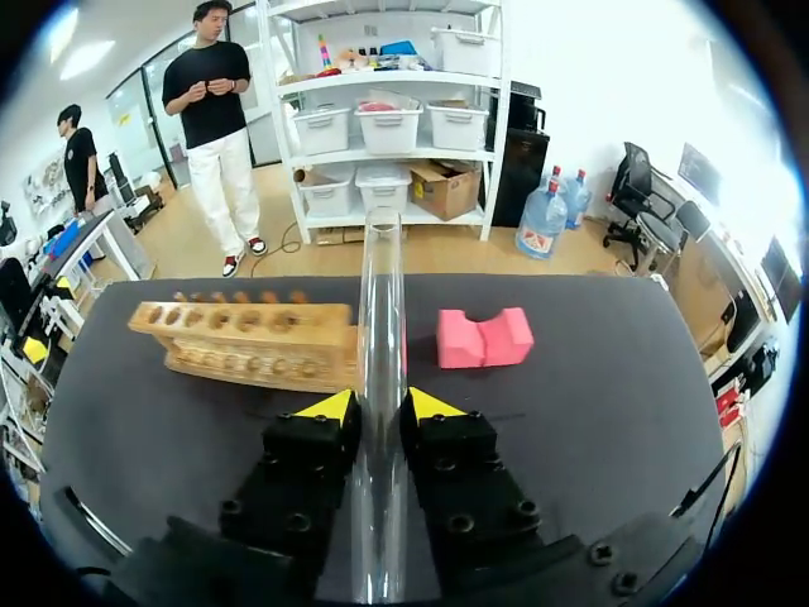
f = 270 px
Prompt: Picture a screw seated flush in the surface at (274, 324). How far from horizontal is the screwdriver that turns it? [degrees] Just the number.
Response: 89

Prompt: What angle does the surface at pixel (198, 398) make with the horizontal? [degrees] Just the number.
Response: 0

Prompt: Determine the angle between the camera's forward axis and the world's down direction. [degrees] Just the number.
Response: 41

